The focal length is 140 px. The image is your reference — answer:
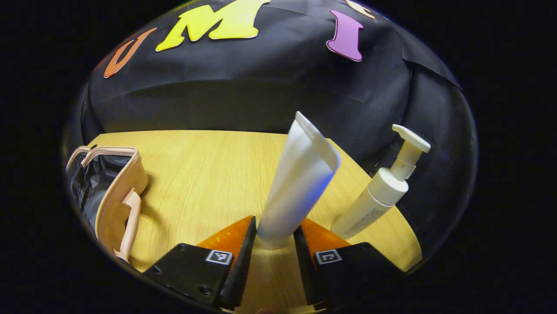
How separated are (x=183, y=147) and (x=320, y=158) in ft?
1.107

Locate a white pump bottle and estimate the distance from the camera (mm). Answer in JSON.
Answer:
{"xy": [377, 194], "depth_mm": 102}

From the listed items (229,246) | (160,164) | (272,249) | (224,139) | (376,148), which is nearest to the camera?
(229,246)

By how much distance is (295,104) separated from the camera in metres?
0.376

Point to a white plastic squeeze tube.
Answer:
[300,179]

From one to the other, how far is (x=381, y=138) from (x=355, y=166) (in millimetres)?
326

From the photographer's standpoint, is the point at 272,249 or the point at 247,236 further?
the point at 272,249

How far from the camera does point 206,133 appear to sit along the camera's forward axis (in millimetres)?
360

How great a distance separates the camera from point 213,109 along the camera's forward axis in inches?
13.34

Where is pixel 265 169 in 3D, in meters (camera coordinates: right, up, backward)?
(-0.025, -0.024, -0.271)

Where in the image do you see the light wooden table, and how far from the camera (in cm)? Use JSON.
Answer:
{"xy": [209, 174], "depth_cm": 22.9}

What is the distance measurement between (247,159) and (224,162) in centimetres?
5.1

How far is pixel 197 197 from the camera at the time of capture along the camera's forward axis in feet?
0.597

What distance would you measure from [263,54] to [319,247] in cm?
42.7

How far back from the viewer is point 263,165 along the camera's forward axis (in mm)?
280

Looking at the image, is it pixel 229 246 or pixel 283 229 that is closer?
pixel 229 246

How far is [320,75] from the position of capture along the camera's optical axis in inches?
12.76

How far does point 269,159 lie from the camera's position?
0.302 metres

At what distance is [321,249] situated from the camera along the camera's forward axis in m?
0.073

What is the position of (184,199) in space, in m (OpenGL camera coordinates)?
(-0.145, -0.072, -0.171)
